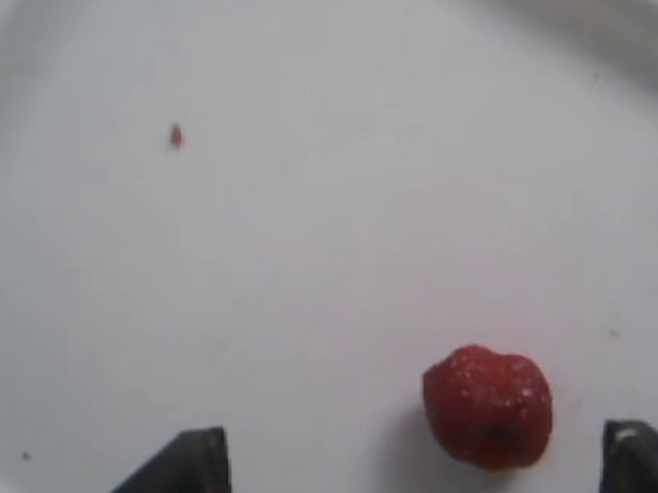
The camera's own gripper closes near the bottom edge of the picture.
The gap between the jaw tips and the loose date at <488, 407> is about 30 mm.
